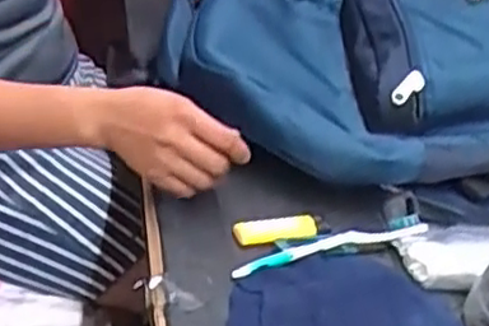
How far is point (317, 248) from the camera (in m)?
0.668
